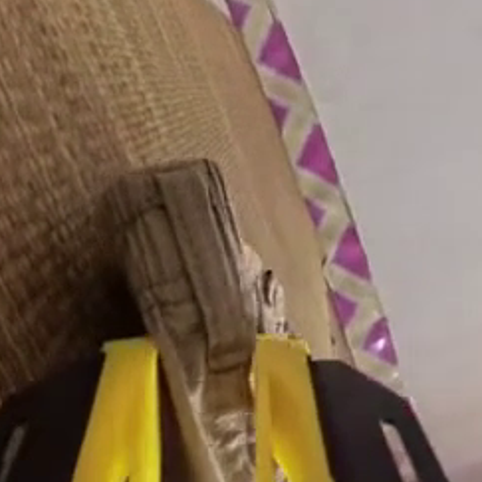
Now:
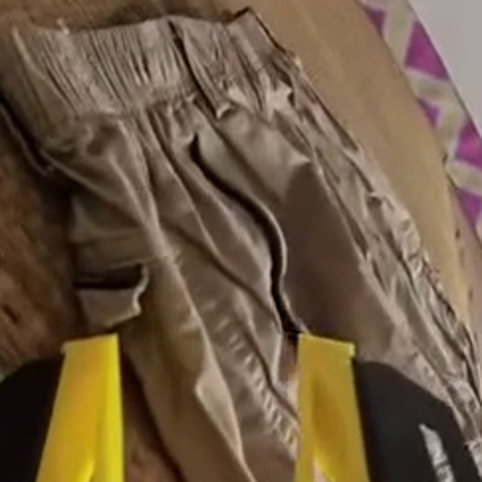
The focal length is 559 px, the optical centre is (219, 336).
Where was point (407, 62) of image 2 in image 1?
[301, 162]
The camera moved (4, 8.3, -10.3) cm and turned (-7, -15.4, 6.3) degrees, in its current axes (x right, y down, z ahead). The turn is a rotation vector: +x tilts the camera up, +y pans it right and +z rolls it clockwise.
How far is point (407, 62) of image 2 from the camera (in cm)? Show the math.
Same point in image 1: (301, 162)
Lens distortion: too large to triangulate
Estimated depth ≈ 241.6 cm
